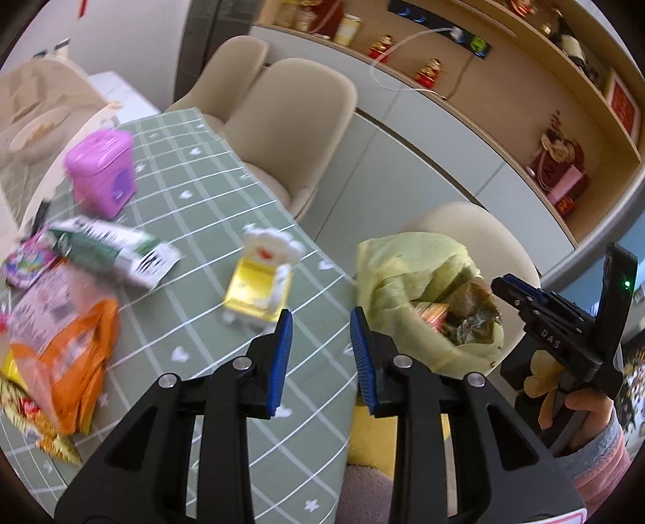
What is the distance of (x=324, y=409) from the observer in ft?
0.682

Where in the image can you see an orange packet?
(77, 363)

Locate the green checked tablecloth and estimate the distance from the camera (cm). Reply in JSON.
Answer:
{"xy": [194, 210], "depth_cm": 28.5}

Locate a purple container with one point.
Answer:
(101,177)

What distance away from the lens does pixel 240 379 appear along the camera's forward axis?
0.068m

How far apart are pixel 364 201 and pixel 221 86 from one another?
0.857 meters

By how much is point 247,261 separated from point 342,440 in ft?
0.671

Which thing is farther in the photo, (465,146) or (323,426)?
(465,146)

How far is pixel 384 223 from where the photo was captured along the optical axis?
0.982 metres

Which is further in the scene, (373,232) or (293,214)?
(373,232)

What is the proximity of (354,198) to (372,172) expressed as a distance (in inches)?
5.86

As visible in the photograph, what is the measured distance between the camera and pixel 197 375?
0.186 metres

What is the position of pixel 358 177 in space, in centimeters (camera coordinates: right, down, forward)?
(15.6, -31.6, 94.3)

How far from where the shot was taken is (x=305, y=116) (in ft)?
2.307

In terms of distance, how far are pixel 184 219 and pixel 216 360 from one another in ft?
0.575

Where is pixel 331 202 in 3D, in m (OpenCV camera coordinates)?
(0.054, -0.247, 1.089)

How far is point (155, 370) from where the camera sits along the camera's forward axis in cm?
17.1

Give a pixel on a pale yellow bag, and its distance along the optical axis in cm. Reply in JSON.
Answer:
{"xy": [407, 266], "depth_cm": 25.2}

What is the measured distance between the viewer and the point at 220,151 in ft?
1.212

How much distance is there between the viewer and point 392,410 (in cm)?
6.1

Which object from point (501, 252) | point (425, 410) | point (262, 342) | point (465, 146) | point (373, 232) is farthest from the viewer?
point (373, 232)
